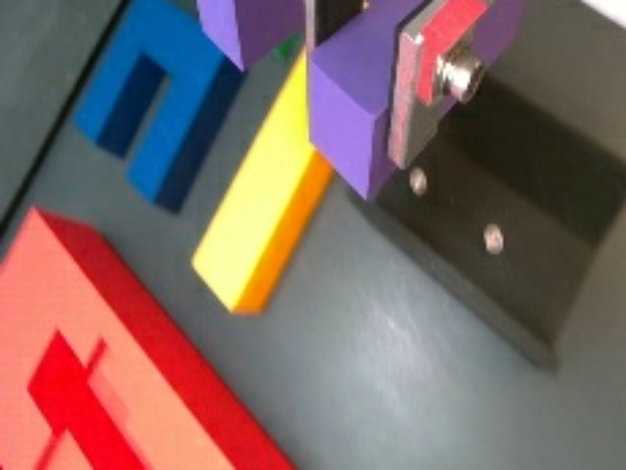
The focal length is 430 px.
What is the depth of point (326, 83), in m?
0.140
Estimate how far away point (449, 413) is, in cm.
24.4
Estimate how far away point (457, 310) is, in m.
0.253
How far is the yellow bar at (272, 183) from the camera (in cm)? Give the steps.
Actual size ≈ 5.1 cm
Opposite edges: (242, 168), (315, 206)
Apparent size = √((315 − 242)² + (206 − 168)²) = 82 px
Depth = focal length × actual size ÷ apparent size = 430 × 5.1 ÷ 82 = 26.7 cm
